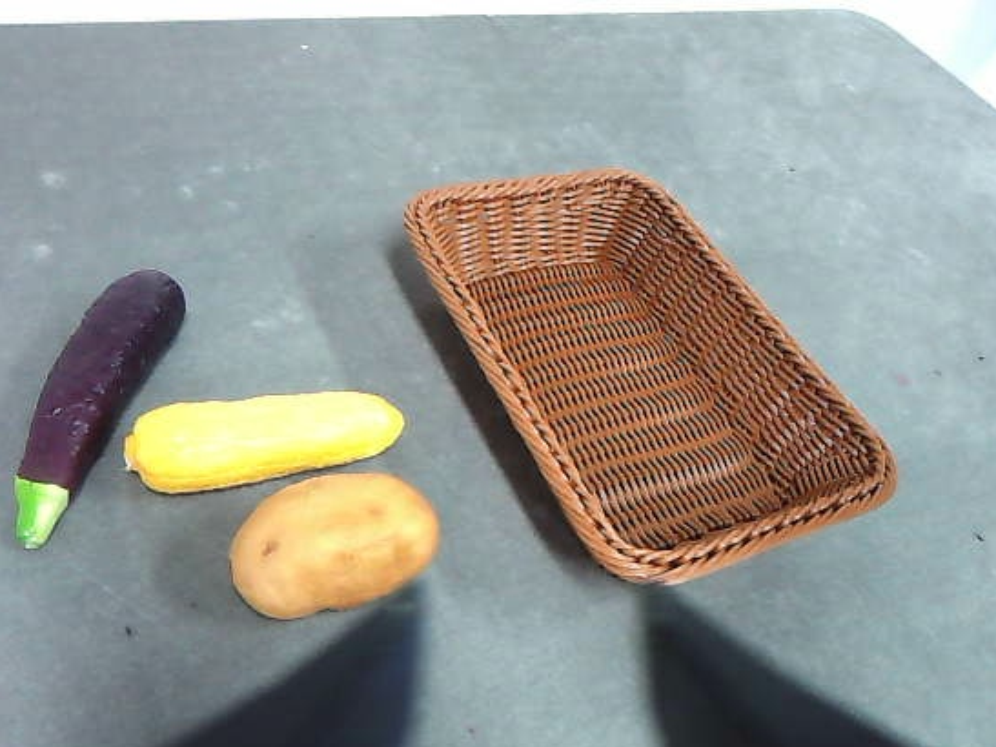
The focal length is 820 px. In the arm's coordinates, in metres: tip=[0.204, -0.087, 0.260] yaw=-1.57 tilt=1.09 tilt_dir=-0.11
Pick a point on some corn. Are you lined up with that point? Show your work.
Corn: at (266, 441)
Spot straight below the gripper: below the picture
Error right in the picture ~ -0.090 m
Error up in the picture ~ 0.198 m
Picture right, in the arm's axes = (cos(yaw), sin(yaw)) = (cos(-1.57), sin(-1.57)) = (0.001, -1.000)
Picture up, in the arm's axes = (-sin(yaw), cos(yaw)) = (1.000, 0.001)
Move = error right * picture right + error up * picture up = -0.090 * (0.001, -1.000) + 0.198 * (1.000, 0.001) = (0.198, 0.090) m
Goal = tip + move = (0.204, -0.087) + (0.198, 0.090) = (0.402, 0.003) m
Distance to move = sqrt(0.198**2 + 0.090**2) = 0.217 m
Lined up (within 0.02 m)? 0.217 >= 0.02, so no
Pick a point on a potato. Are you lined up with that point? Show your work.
Potato: at (335, 543)
Spot straight below the gripper: below the picture
Error right in the picture ~ -0.047 m
Error up in the picture ~ 0.134 m
Picture right, in the arm's axes = (cos(yaw), sin(yaw)) = (cos(-1.57), sin(-1.57)) = (0.001, -1.000)
Picture up, in the arm's axes = (-sin(yaw), cos(yaw)) = (1.000, 0.001)
Move = error right * picture right + error up * picture up = -0.047 * (0.001, -1.000) + 0.134 * (1.000, 0.001) = (0.134, 0.047) m
Goal = tip + move = (0.204, -0.087) + (0.134, 0.047) = (0.338, -0.040) m
Distance to move = sqrt(0.134**2 + 0.047**2) = 0.142 m
Lined up (within 0.02 m)? 0.142 >= 0.02, so no
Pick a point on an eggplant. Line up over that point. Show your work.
Eggplant: at (99, 376)
Spot straight below the gripper: below the picture
Error right in the picture ~ -0.174 m
Error up in the picture ~ 0.224 m
Picture right, in the arm's axes = (cos(yaw), sin(yaw)) = (cos(-1.57), sin(-1.57)) = (0.001, -1.000)
Picture up, in the arm's axes = (-sin(yaw), cos(yaw)) = (1.000, 0.001)
Move = error right * picture right + error up * picture up = -0.174 * (0.001, -1.000) + 0.224 * (1.000, 0.001) = (0.224, 0.174) m
Goal = tip + move = (0.204, -0.087) + (0.224, 0.174) = (0.428, 0.087) m
Distance to move = sqrt(0.224**2 + 0.174**2) = 0.284 m
Lined up already (within 0.02 m)? 0.284 >= 0.02, so no
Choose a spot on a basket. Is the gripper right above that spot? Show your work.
Basket: at (649, 376)
Spot straight below the gripper: below the picture
Error right in the picture ~ 0.123 m
Error up in the picture ~ 0.312 m
Picture right, in the arm's axes = (cos(yaw), sin(yaw)) = (cos(-1.57), sin(-1.57)) = (0.001, -1.000)
Picture up, in the arm's axes = (-sin(yaw), cos(yaw)) = (1.000, 0.001)
Move = error right * picture right + error up * picture up = 0.123 * (0.001, -1.000) + 0.312 * (1.000, 0.001) = (0.312, -0.123) m
Goal = tip + move = (0.204, -0.087) + (0.312, -0.123) = (0.516, -0.210) m
Distance to move = sqrt(0.312**2 + (-0.123)**2) = 0.335 m
Lined up (within 0.02 m)? 0.335 >= 0.02, so no
